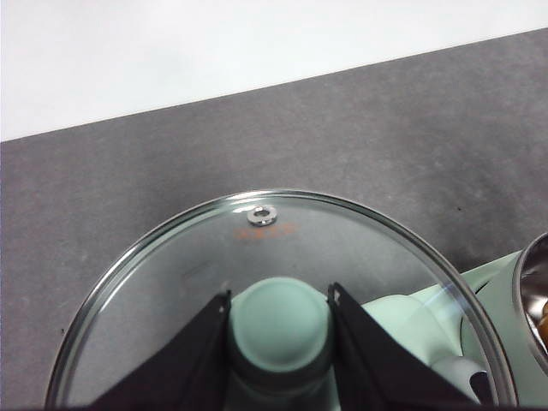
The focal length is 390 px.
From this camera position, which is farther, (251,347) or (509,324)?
(509,324)

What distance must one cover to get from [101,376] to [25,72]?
1.378ft

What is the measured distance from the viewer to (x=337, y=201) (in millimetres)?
177

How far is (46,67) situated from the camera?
0.43m

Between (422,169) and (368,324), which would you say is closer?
(368,324)

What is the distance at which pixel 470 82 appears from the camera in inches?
24.82

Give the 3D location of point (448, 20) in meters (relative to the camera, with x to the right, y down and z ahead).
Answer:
(0.273, -0.303, 0.637)

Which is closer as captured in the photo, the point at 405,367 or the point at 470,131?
the point at 405,367

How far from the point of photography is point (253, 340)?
0.326 feet

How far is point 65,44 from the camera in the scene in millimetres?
423

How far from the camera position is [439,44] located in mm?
676

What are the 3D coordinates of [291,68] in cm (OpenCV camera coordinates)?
(1.6, -20.5, 58.3)

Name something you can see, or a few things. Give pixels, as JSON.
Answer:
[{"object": "glass lid", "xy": [180, 283]}]

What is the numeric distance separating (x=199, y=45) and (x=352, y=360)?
0.48m

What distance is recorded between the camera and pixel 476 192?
0.50 metres

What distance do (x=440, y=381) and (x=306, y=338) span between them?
0.04 m

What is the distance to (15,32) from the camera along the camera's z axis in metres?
0.39

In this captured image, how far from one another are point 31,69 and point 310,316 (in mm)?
468
